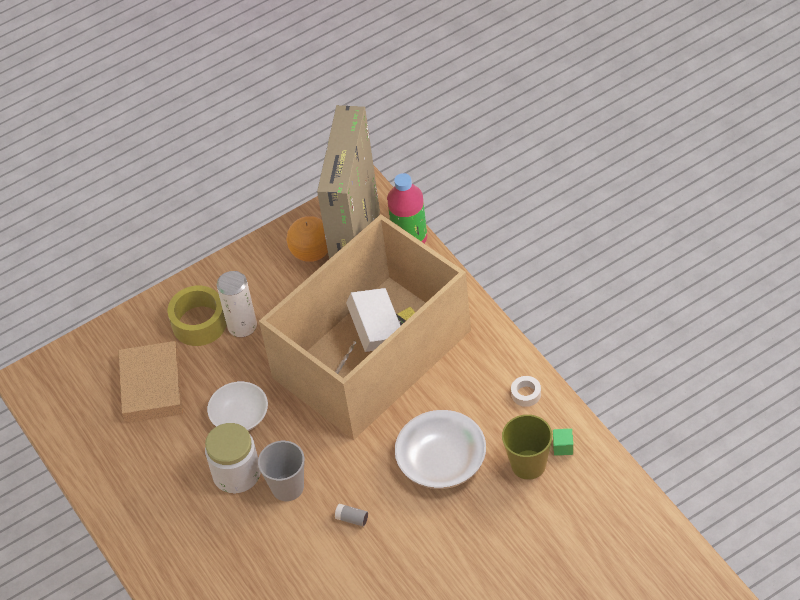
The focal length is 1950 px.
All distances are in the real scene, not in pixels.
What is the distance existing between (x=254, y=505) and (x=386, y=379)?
307 mm

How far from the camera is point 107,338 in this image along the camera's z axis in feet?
11.49

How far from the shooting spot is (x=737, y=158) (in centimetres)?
481.9

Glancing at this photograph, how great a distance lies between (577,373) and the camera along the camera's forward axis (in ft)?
14.68

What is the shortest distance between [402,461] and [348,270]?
36.2 centimetres

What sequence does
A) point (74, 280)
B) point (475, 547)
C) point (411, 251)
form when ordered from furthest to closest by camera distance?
point (74, 280), point (411, 251), point (475, 547)

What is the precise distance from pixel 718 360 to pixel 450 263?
1.32 metres

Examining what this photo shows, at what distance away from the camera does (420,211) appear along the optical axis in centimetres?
349.7

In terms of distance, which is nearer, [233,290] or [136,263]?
[233,290]

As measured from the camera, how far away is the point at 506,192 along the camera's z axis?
189.54 inches

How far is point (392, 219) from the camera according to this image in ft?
11.53

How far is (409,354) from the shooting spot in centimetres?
331.5

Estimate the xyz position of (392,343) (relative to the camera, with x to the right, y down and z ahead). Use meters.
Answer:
(-0.013, 0.072, 3.247)

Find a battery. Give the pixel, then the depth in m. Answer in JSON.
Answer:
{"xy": [351, 515], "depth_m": 3.212}

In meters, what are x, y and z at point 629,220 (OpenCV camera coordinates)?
(0.557, -0.193, 4.730)

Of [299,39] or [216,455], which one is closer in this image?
[216,455]

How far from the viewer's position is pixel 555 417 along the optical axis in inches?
130.82

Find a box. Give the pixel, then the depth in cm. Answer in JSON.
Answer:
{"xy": [347, 179], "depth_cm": 329.9}

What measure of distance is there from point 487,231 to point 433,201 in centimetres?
16.7
